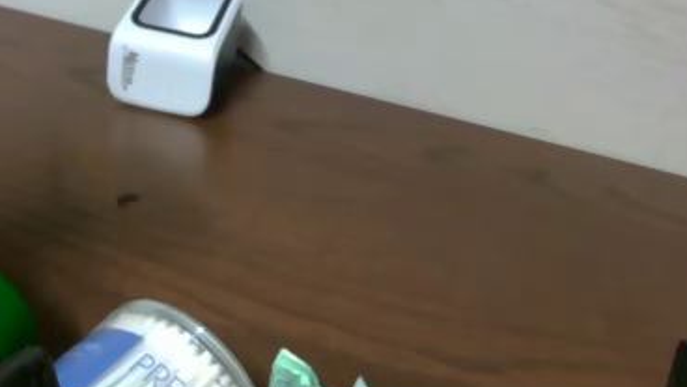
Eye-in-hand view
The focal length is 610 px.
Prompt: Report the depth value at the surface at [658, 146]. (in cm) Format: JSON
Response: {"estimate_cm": 59.6}

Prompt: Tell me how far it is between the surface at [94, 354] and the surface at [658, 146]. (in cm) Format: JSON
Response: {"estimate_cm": 56.4}

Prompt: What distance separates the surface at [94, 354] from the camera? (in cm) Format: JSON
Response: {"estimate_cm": 21.0}

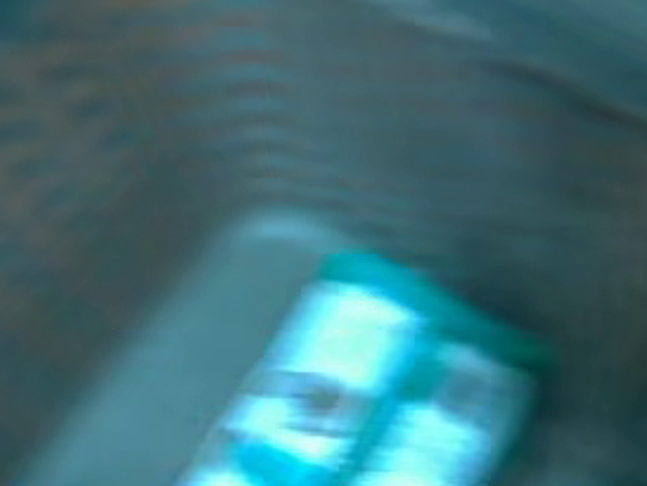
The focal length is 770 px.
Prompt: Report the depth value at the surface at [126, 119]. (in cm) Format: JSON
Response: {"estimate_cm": 38.4}

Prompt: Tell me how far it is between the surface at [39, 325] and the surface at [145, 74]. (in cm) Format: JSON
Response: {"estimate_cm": 13.5}

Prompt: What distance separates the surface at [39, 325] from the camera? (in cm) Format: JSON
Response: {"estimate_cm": 40.0}

